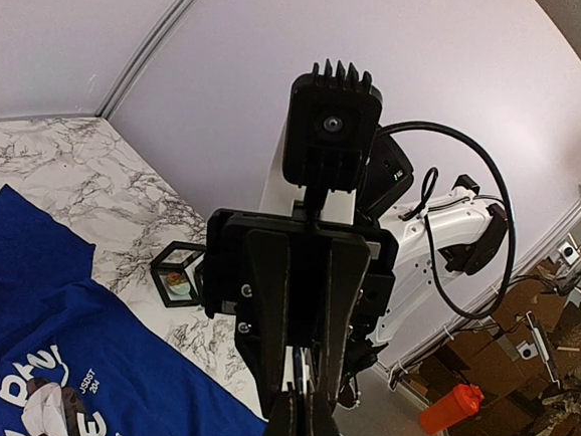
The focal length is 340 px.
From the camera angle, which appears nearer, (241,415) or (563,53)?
(241,415)

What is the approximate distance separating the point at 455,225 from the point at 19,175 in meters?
0.61

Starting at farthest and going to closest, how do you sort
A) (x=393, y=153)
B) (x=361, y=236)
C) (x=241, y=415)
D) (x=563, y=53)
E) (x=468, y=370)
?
(x=468, y=370) > (x=563, y=53) > (x=241, y=415) > (x=393, y=153) > (x=361, y=236)

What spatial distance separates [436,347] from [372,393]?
0.22 metres

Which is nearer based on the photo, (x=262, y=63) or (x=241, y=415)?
(x=241, y=415)

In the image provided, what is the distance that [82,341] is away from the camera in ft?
1.05

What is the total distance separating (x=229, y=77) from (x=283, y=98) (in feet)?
0.44

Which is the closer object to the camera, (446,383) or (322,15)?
(322,15)

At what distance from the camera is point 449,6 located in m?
0.59

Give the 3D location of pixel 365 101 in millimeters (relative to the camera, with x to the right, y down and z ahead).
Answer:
(28, -44, 122)

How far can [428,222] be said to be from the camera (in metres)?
0.34

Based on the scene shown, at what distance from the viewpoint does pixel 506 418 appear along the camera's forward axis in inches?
84.44

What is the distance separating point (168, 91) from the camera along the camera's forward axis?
741mm

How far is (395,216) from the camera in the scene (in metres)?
0.34

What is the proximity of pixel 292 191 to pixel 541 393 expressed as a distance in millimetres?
3180

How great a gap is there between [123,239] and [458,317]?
0.77 metres

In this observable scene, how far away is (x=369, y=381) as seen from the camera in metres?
0.72

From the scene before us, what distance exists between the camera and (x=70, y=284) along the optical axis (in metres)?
0.34

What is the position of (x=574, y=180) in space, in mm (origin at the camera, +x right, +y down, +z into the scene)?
(703, -100, 634)

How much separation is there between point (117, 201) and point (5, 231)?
242mm

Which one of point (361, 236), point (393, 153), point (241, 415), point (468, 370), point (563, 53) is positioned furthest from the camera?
point (468, 370)

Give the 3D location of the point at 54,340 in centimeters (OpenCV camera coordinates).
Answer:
(-25.1, 12.6, 28.4)

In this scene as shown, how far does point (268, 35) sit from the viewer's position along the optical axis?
67.5cm
